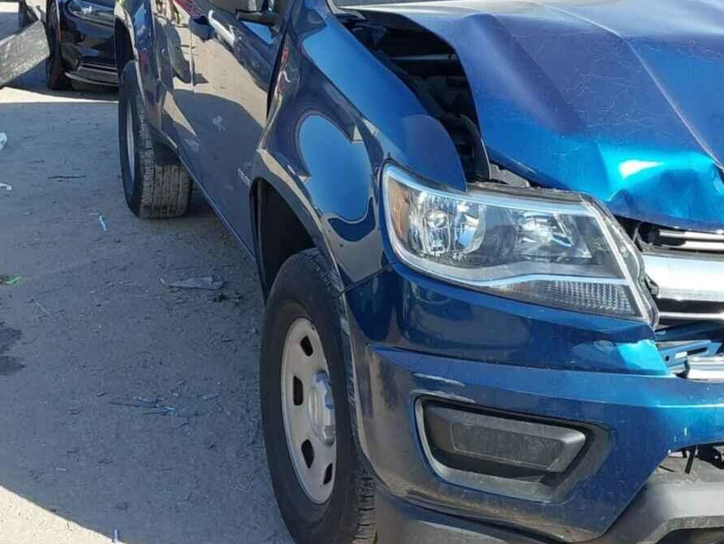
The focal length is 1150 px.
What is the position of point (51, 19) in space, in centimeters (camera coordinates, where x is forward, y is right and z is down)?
(959, -256, -209)

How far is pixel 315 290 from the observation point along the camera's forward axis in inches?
107

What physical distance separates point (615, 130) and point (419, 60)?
2.28ft

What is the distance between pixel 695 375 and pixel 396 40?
3.94ft

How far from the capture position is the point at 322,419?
2901mm

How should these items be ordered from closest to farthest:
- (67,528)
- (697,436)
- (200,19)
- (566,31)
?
(697,436) → (566,31) → (67,528) → (200,19)

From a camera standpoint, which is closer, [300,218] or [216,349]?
[300,218]

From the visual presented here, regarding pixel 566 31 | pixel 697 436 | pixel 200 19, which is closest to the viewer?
pixel 697 436

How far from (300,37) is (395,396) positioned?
123 centimetres

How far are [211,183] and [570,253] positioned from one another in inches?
92.2

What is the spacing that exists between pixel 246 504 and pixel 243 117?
121cm

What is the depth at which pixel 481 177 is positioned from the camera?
2354mm

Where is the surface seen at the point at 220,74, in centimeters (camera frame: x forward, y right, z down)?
(405, -49, -69)

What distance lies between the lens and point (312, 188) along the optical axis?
283 cm

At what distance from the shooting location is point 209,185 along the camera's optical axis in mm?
4430

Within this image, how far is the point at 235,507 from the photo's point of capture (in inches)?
134

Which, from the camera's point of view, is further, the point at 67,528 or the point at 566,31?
the point at 67,528

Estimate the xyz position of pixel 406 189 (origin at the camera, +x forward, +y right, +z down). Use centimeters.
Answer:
(238, 9, -17)

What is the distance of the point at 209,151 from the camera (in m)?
4.32

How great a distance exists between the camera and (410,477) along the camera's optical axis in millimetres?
2419

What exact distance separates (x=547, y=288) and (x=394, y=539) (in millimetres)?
671

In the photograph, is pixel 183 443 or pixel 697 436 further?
pixel 183 443

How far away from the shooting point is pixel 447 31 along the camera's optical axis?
262cm
